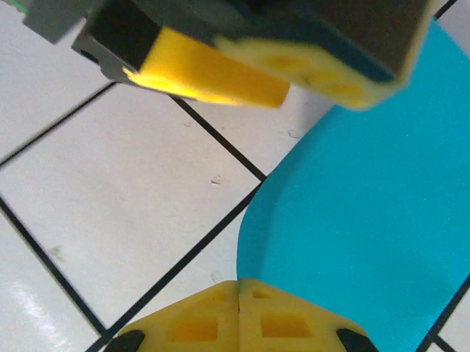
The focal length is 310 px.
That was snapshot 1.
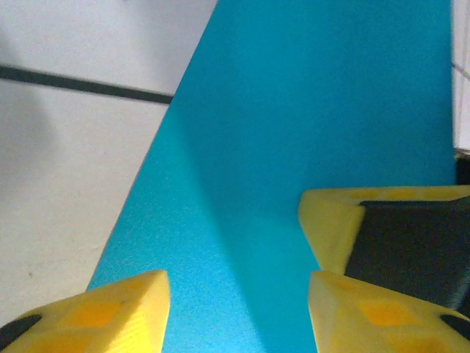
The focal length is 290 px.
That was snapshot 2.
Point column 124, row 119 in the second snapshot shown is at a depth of 3.8 inches.
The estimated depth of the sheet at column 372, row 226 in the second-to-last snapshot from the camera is 5.7 inches.
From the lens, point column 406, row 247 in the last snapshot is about 3.5 inches away.
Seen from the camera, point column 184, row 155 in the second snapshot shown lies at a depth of 4.4 inches.
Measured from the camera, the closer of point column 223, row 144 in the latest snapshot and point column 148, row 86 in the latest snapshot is point column 148, row 86 in the latest snapshot.
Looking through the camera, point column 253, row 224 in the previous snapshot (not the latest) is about 5.7 inches away.
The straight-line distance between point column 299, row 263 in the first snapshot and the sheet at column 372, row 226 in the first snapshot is 1.5 inches.
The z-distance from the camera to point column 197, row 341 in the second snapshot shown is 4.8 inches.
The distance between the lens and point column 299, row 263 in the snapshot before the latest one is 5.5 inches.
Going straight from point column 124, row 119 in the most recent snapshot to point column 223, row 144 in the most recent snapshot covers 1.7 inches.
